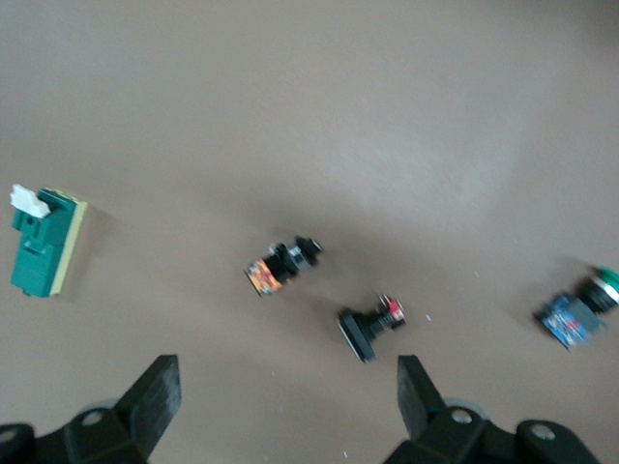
end effector aim correction toward the green load switch seen at (48, 239) = left 27.4 centimeters; up 2.5 centimeters
forward gripper travel left to the green load switch seen at (48, 239) = 24.8 centimeters
